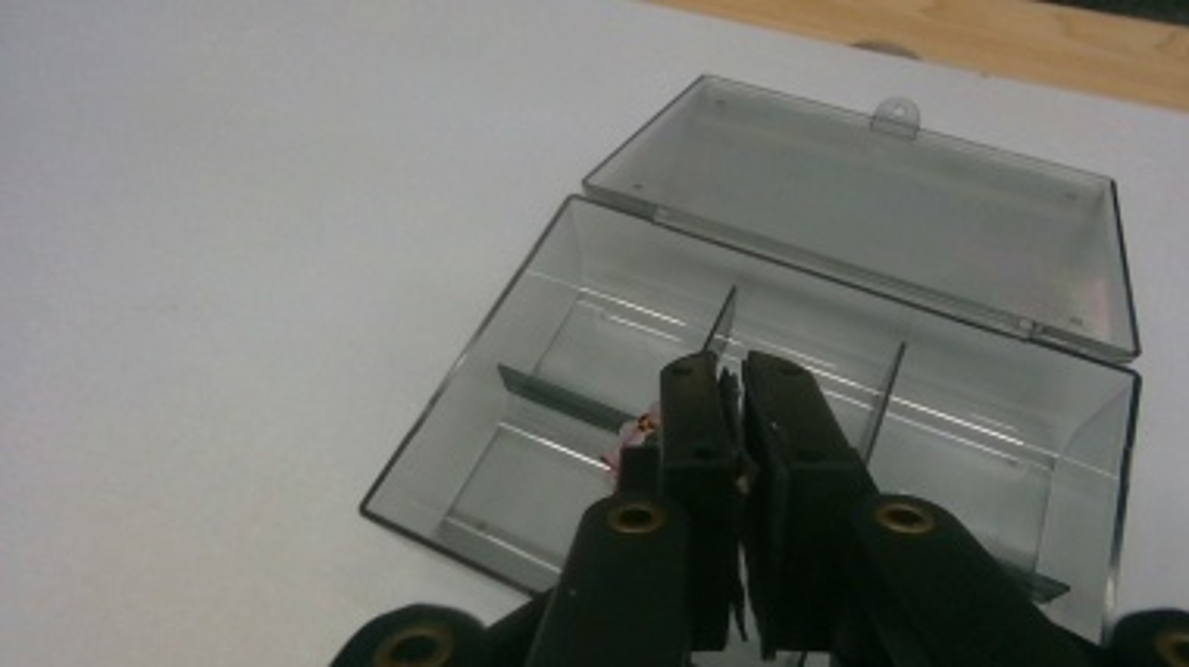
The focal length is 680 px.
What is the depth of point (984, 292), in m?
0.256
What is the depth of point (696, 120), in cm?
30.6
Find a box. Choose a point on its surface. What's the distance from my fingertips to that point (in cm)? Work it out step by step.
Where the fingertips would meet: pixel (715, 427), depth ~ 11.2 cm
Box: pixel (905, 258), depth ~ 26.6 cm
Ahead = object depth - fingertip depth = 26.6 - 11.2 = 15.4 cm
Right of the fingertips ~ 8.7 cm
Down from the fingertips ~ -5.5 cm
Total distance = sqrt(ahead**2 + right**2 + down**2) = sqrt(15.4**2 + 8.7**2 + (-5.5)**2) = 18.5 cm
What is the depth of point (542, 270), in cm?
22.5
